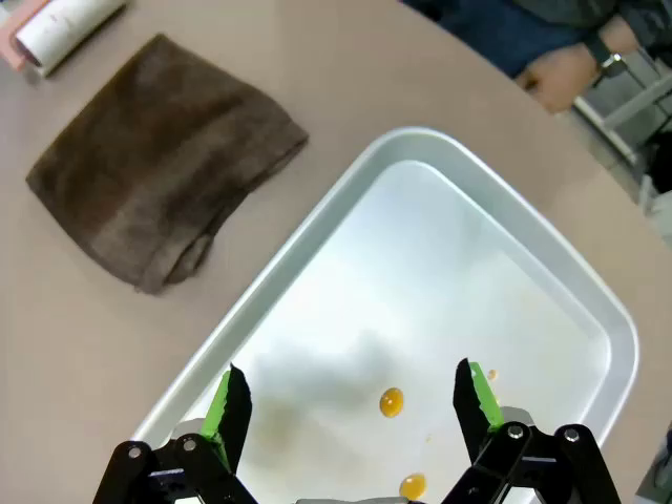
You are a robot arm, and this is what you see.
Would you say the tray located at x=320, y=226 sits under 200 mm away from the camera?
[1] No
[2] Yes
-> [1] No
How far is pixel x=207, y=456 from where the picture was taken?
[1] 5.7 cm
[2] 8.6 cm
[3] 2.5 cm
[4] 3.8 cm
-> [2] 8.6 cm
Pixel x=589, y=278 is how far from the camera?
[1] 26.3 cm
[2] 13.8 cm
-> [1] 26.3 cm
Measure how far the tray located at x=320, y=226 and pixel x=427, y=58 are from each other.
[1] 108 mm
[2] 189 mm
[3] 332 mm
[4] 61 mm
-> [2] 189 mm
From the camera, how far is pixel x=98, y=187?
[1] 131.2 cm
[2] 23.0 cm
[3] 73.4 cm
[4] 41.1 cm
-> [2] 23.0 cm
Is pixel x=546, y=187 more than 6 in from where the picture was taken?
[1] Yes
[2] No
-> [1] Yes
